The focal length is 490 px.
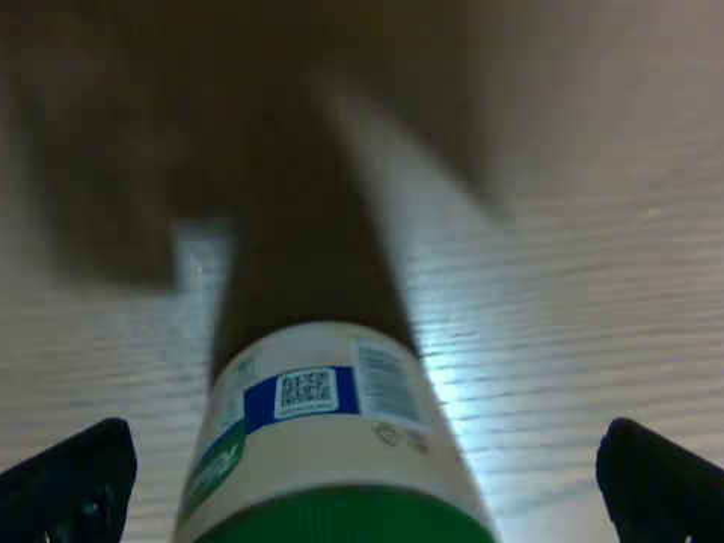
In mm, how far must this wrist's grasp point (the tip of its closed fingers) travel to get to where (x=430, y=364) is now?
51

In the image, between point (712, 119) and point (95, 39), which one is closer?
point (95, 39)

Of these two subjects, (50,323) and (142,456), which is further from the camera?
(142,456)

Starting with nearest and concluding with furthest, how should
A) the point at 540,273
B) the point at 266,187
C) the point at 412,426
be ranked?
the point at 412,426, the point at 266,187, the point at 540,273

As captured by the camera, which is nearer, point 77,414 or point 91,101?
point 91,101

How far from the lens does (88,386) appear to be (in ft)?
0.424

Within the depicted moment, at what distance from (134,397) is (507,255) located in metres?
0.108

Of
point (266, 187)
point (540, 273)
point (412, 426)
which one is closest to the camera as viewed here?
point (412, 426)

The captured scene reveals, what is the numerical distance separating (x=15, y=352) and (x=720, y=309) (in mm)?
200

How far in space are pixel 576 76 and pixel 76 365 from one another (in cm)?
14.4

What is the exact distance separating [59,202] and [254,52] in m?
0.055

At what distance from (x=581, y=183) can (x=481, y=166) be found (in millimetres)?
28

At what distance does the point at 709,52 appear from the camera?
117 mm

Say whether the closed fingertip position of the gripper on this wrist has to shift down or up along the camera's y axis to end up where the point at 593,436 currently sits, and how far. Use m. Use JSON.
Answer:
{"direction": "down", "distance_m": 0.022}

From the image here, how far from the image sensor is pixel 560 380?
5.97 inches

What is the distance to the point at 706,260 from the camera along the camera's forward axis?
0.141 metres

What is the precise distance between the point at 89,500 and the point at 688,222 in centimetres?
15.6

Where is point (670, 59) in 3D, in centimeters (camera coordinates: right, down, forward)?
(7.4, -5.1, 11.6)

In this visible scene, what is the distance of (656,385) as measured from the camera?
158 millimetres

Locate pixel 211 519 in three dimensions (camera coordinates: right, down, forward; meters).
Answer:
(-0.023, 0.039, 0.076)

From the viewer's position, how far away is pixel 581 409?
0.518ft

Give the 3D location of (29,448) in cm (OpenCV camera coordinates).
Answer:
(-9.2, 4.9, 13.4)

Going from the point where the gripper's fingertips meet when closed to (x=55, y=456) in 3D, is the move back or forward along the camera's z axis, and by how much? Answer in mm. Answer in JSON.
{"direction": "back", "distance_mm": 20}

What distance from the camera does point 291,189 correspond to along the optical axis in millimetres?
116

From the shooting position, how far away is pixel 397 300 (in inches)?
5.19

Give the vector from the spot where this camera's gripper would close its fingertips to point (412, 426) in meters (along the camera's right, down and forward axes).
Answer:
(0.011, -0.004, -0.002)

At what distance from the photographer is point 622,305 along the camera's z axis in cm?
14.3
